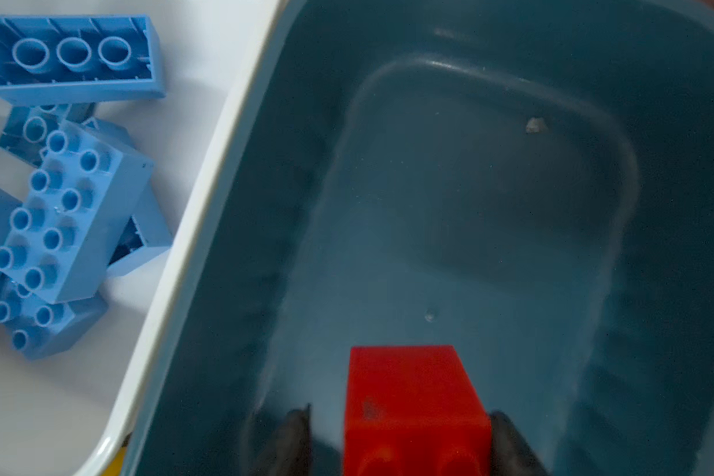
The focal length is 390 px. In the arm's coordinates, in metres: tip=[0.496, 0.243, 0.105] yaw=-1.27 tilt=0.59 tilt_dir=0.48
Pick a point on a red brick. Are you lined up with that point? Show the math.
Red brick: at (409, 378)
Going straight down, the gripper lands at: (394, 428)
Error right in the image ≈ 0.004 m
Error up in the image ≈ 0.011 m
Image right, in the arm's axes = (cos(yaw), sin(yaw)) = (cos(-1.27), sin(-1.27)) = (0.296, -0.955)
Image up, in the arm's axes = (-sin(yaw), cos(yaw)) = (0.955, 0.296)
Move = error right × image right + error up × image up = 0.004 × (0.296, -0.955) + 0.011 × (0.955, 0.296) = (0.012, -0.001) m
Target = tip + move = (0.496, 0.243) + (0.012, -0.001) = (0.508, 0.242) m
Length of the move = √(0.012² + (-0.001)²) = 0.012 m
Lined up (within 0.02 m)? 0.012 < 0.02, so yes
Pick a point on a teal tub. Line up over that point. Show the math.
Teal tub: at (692, 36)
Going straight down, the gripper lands at: (394, 428)
Error right in the image ≈ 0.089 m
Error up in the image ≈ 0.102 m
Image right, in the arm's axes = (cos(yaw), sin(yaw)) = (cos(-1.27), sin(-1.27)) = (0.296, -0.955)
Image up, in the arm's axes = (-sin(yaw), cos(yaw)) = (0.955, 0.296)
Move = error right × image right + error up × image up = 0.089 × (0.296, -0.955) + 0.102 × (0.955, 0.296) = (0.124, -0.055) m
Target = tip + move = (0.496, 0.243) + (0.124, -0.055) = (0.620, 0.188) m
Length of the move = √(0.124² + (-0.055)²) = 0.136 m
Lined up before moving (within 0.02 m)? 0.136 ≥ 0.02, so no
